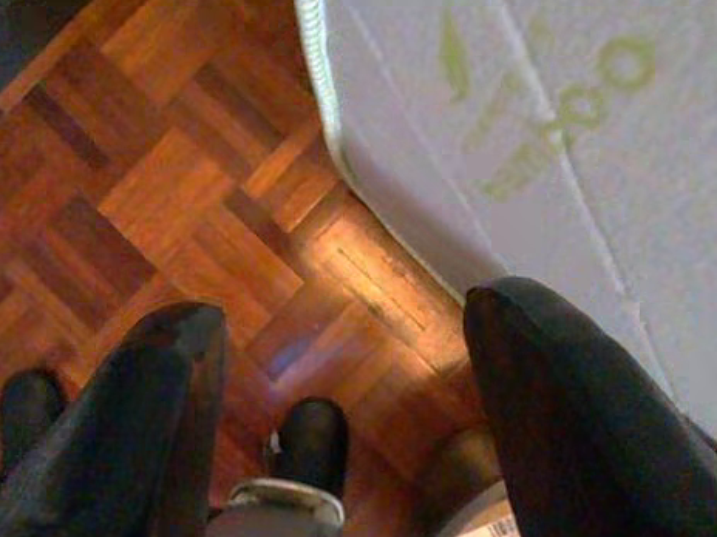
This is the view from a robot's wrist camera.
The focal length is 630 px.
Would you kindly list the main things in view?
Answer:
A wooden parquet floor, a pale fabric item with green printing that looks like a mattress, black gripper fingers, and part of an object with a barcode label are in view.
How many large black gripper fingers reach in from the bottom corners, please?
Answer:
There are two large black gripper fingers.
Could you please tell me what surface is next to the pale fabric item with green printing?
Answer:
The wooden floor
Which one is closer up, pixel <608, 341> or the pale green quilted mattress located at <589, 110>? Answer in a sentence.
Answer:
Between pixel <608, 341> and the pale green quilted mattress located at <589, 110>, the one that comes first in depth is pixel <608, 341>.
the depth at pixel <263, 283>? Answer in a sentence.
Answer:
Pixel <263, 283> sits 0.657 metres from the camera.
